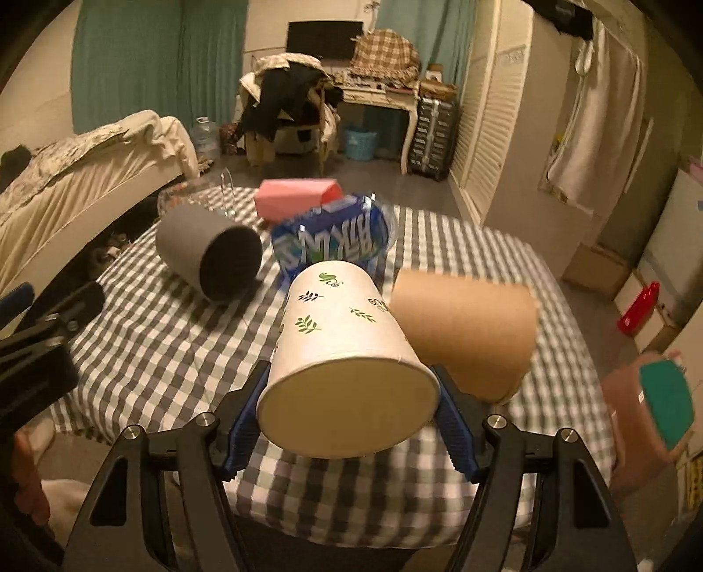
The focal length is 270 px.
(1) Estimate the distance from the camera to the point at (147, 402). Answer in centimetres. Round it.
Solution: It's roughly 14 centimeters from the lens.
(2) Tell me by how much the brown cup at (470, 330) is farther from the camera than the white paper cup at (343, 352). Answer in centimetres. Round it.
Solution: The brown cup at (470, 330) is farther by 6 centimeters.
(3) Estimate the camera's range to the point at (332, 160). Answer in centimetres. Round it.
Solution: That's 223 centimeters.
